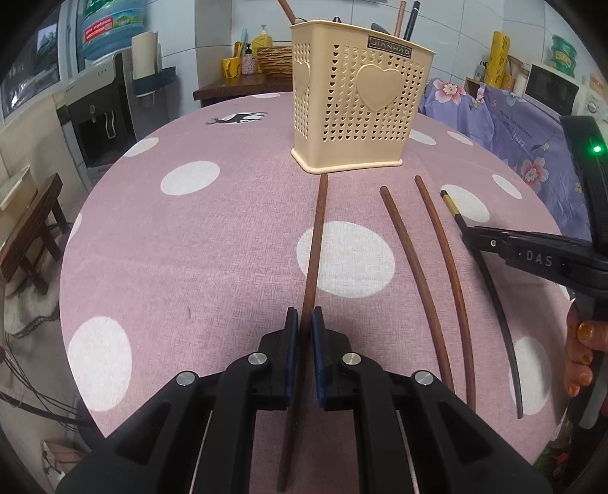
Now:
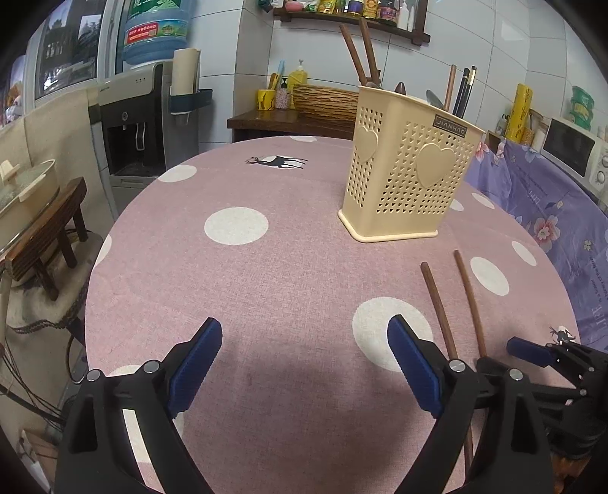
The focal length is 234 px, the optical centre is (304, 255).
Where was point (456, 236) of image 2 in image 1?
[426, 166]
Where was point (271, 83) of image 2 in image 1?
[236, 51]
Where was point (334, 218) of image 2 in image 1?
[287, 156]
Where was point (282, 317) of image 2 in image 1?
[224, 249]
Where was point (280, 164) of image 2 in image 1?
[239, 120]
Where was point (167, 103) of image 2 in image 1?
[131, 88]
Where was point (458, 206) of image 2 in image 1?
[430, 141]
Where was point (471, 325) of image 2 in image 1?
[443, 249]
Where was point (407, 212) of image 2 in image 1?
[359, 139]
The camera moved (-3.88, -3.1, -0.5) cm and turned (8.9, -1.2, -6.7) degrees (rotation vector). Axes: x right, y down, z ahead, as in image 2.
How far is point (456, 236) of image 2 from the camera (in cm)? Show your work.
Same point in image 1: (426, 166)
Lens distortion: too large to triangulate
Depth ≈ 28.6 cm
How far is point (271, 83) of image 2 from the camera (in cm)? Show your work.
Same point in image 1: (236, 51)
Lens distortion: too large to triangulate
Depth ≈ 92.6 cm
